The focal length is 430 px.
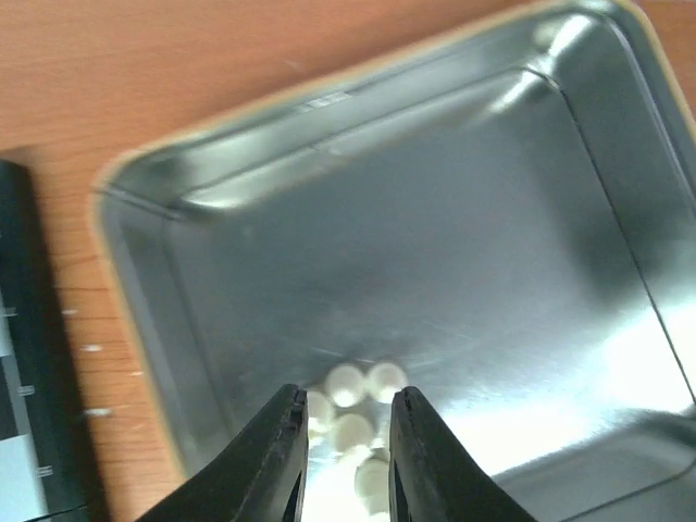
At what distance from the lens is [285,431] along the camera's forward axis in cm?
7.1

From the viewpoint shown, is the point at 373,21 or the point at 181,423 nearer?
the point at 181,423

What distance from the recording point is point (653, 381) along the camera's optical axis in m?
0.173

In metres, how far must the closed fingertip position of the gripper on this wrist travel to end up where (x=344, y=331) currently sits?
0.081

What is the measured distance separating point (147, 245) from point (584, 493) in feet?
0.651

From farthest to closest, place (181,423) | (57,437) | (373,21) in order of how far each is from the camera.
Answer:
(373,21) → (57,437) → (181,423)

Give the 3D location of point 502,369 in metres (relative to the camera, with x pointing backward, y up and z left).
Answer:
(-0.174, -0.045, -0.064)

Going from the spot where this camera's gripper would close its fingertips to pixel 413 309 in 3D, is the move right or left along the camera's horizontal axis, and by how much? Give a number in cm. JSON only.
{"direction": "right", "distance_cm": 2.6}

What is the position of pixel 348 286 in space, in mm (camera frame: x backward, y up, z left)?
(-177, -11, 0)

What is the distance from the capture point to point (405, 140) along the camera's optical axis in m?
0.181

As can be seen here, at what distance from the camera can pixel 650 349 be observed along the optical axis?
6.84 inches

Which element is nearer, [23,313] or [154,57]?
[23,313]

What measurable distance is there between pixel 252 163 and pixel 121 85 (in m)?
0.074

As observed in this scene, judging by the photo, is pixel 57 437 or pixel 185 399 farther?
pixel 57 437

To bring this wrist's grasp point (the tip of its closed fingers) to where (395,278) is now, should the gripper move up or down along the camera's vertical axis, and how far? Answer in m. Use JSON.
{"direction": "up", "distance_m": 0.024}

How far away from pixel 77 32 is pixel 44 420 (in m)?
0.168

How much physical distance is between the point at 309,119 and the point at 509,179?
0.088m

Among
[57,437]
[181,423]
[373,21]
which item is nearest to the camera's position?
[181,423]

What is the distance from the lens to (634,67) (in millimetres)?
138

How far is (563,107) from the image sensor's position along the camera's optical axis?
0.593 feet

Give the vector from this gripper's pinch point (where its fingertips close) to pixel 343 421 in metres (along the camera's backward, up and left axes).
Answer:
(-0.074, -0.032, 0.003)

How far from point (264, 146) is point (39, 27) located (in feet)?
0.419

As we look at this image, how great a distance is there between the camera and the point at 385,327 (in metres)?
0.176

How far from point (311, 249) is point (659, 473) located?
0.168 metres

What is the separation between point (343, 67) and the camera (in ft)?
0.618

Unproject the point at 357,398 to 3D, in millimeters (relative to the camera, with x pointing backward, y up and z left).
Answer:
(-173, -57, -4)

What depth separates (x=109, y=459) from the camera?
178 mm
